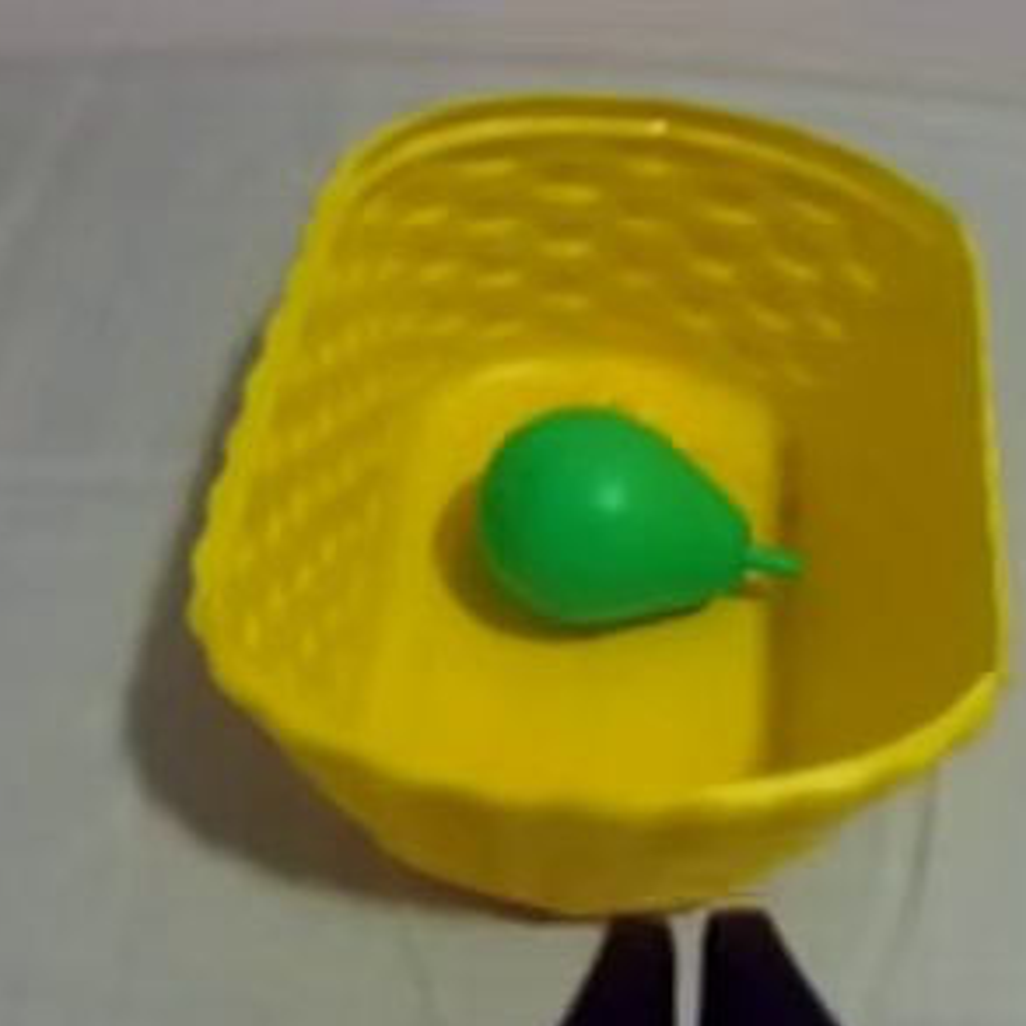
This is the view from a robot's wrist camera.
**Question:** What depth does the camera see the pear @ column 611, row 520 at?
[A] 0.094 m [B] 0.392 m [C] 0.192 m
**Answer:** B

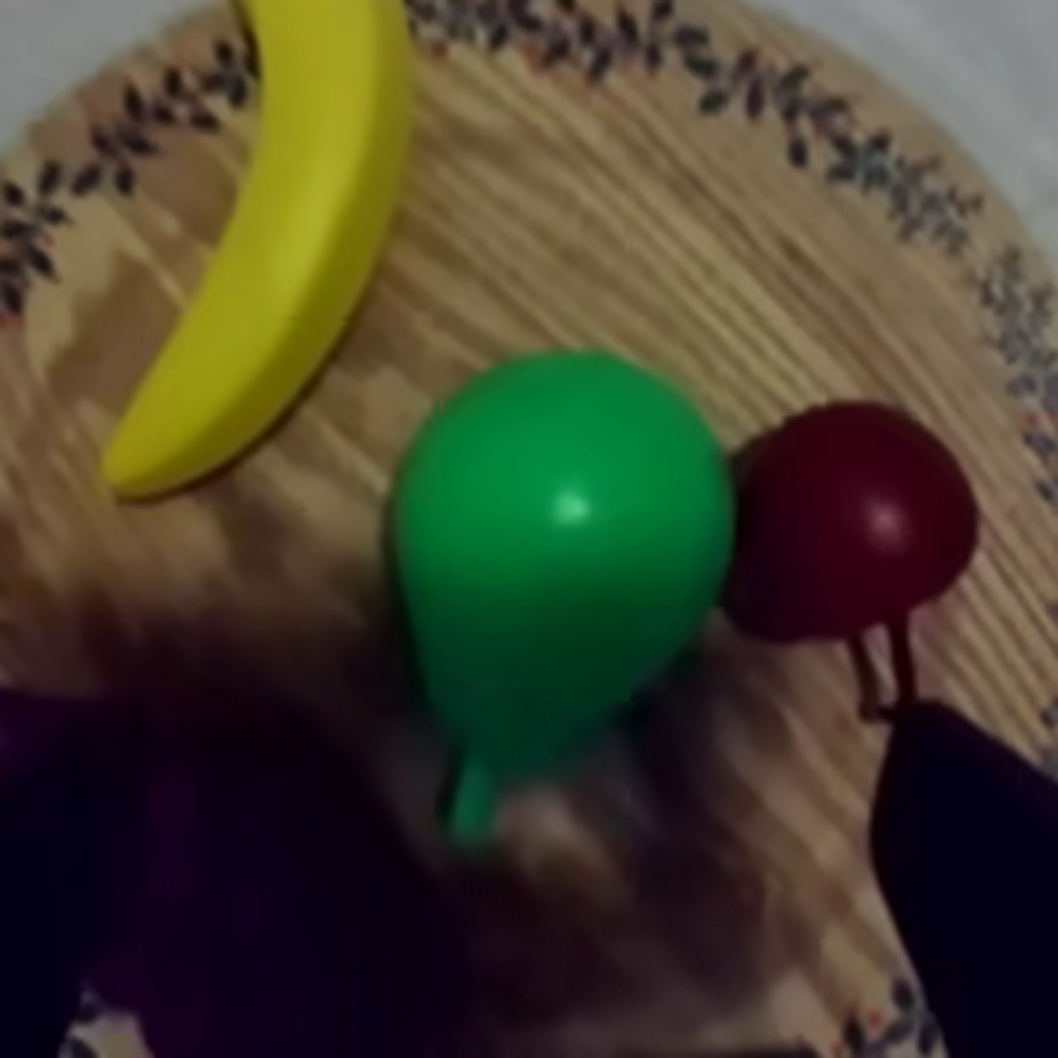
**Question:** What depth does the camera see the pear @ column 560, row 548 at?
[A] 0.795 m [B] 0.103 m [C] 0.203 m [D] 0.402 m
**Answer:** C

